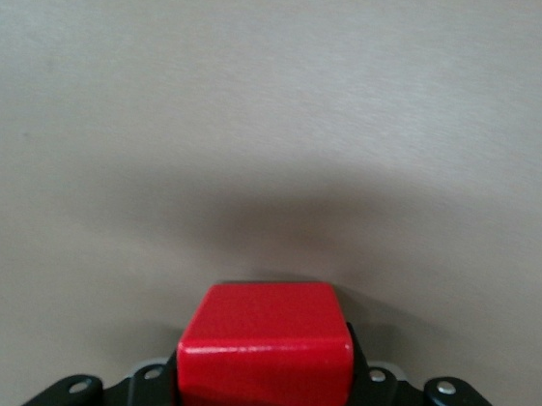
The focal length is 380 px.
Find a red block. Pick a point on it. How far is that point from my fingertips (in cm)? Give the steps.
Where the fingertips would meet: pixel (272, 341), depth ≈ 16.4 cm
Red block: pixel (266, 349), depth ≈ 10.6 cm
Ahead = object depth - fingertip depth = 10.6 - 16.4 = -5.8 cm
Right of the fingertips ≈ 0.2 cm
Down from the fingertips ≈ -2.0 cm
Straight-line distance = √(ahead² + right² + down²) = √((-5.8)² + 0.2² + (-2.0)²) = 6.1 cm
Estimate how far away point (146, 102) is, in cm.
15.0
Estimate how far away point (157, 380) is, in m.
0.110
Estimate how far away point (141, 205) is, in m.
0.156
